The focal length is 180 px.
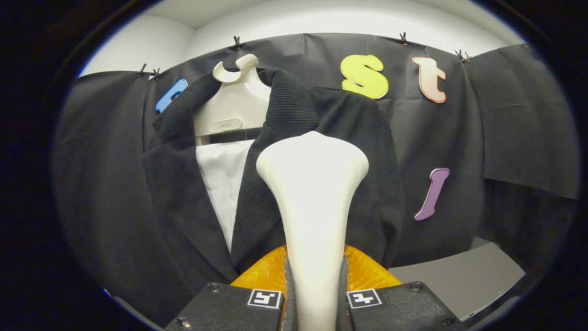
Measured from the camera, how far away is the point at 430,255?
0.678 metres

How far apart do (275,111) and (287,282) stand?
17.9 cm

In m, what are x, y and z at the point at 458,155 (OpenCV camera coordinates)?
(0.779, -0.069, 0.577)

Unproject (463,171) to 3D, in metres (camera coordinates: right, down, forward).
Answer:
(0.825, 0.019, 0.578)

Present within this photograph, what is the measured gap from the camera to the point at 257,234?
176 millimetres

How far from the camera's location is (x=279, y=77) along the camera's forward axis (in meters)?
0.194

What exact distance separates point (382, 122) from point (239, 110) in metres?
0.181

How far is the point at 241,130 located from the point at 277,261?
0.173m

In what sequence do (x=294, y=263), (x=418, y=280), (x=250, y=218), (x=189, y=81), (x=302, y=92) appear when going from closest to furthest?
(x=294, y=263) < (x=250, y=218) < (x=302, y=92) < (x=418, y=280) < (x=189, y=81)

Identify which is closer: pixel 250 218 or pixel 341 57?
pixel 250 218

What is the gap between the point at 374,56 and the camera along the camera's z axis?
57.8 centimetres

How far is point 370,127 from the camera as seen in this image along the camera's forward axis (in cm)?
19.4

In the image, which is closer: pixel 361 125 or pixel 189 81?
pixel 361 125

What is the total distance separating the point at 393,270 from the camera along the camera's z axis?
14.39 inches

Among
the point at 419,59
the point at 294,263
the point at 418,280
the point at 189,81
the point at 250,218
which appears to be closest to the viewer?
the point at 294,263

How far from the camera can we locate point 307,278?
0.089 metres

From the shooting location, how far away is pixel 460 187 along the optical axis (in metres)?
0.593

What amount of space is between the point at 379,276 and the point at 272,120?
185 millimetres

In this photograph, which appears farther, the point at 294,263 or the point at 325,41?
the point at 325,41

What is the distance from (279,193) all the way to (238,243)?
0.342ft

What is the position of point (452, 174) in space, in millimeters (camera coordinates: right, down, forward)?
(753, 39, 605)

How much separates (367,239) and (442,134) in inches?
29.54

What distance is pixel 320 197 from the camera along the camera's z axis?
0.120m
